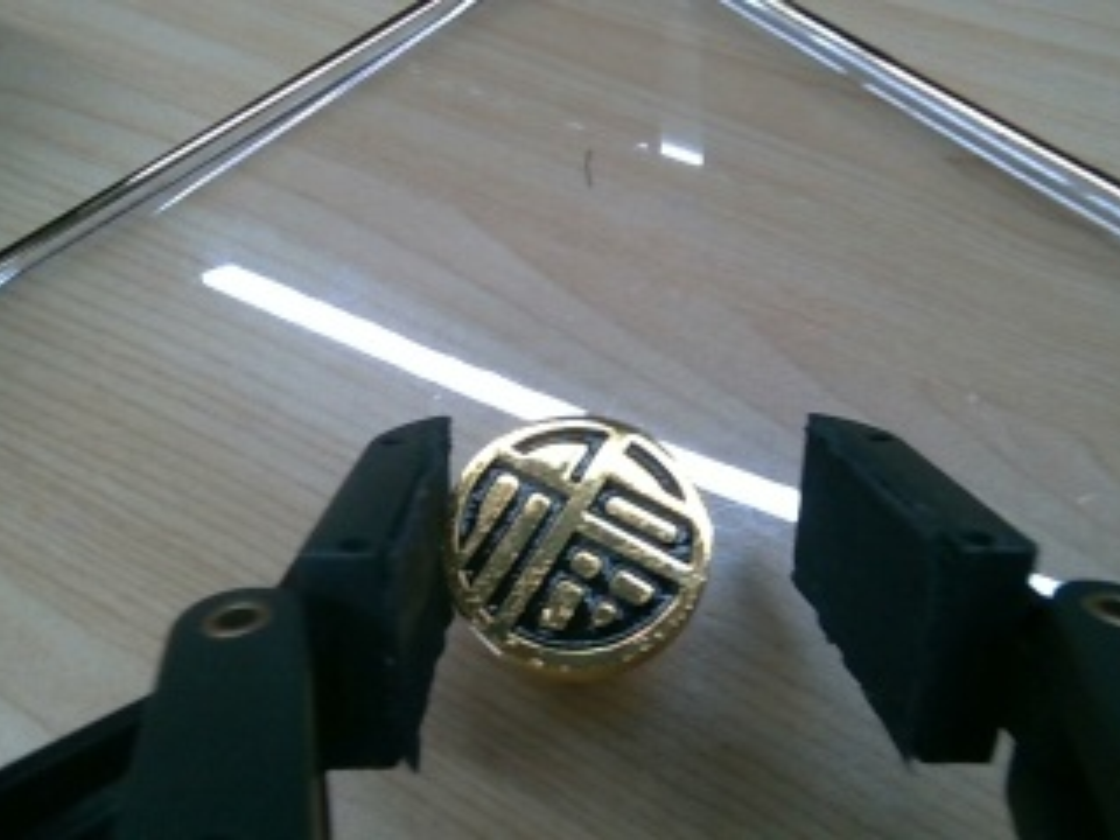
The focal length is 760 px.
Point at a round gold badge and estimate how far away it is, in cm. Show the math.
Position in the image: (582, 533)
Edges: (449, 547), (708, 547)
Size in pixels = 708 - 449 = 259 px
Actual size ≈ 3.0 cm
Distance from the camera = focal length × actual size / size in pixels = 760 × 3.0 / 259 = 8.8 cm
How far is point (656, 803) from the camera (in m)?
0.105
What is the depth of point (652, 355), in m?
0.139
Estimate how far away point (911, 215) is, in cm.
15.2
